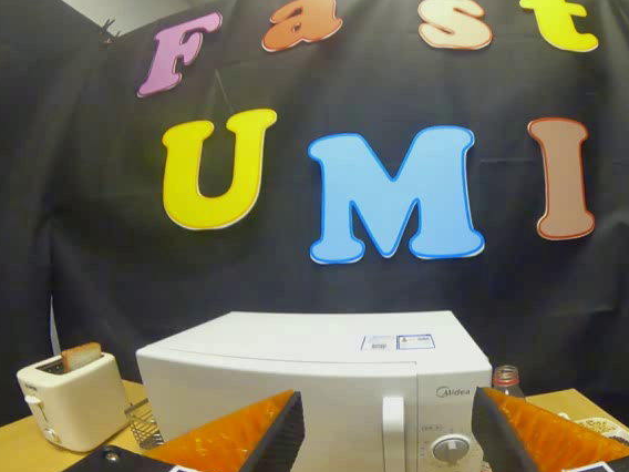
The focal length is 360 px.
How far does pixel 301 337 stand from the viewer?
1.413 ft

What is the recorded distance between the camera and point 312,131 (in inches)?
29.89

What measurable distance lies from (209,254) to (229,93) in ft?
1.482

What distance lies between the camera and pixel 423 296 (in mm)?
661

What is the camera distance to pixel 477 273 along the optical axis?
63.7cm

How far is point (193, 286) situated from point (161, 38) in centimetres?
91.0

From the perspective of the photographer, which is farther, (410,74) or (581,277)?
(410,74)

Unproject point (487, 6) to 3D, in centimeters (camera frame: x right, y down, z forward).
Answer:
(40.0, -70.3, 68.1)

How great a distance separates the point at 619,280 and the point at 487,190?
36.1 cm

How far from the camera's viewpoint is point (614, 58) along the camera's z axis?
1.829 feet

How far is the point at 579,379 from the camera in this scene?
548mm

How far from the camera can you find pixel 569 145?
0.599 metres

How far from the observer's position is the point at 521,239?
618 mm

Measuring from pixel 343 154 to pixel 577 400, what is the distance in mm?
737

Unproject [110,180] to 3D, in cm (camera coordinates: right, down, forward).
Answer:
(-57.5, -17.8, 88.2)

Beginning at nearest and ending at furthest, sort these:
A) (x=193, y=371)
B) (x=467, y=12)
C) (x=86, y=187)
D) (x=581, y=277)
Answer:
(x=193, y=371)
(x=581, y=277)
(x=467, y=12)
(x=86, y=187)

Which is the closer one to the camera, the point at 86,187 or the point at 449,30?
the point at 449,30

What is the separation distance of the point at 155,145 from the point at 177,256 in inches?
13.40

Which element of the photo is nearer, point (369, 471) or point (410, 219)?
point (369, 471)

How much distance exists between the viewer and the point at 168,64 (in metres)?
0.911

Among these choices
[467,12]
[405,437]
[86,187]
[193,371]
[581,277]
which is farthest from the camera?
[86,187]

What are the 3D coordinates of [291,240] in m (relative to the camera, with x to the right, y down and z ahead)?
(-0.047, 0.011, 0.744)

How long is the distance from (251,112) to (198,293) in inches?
19.07
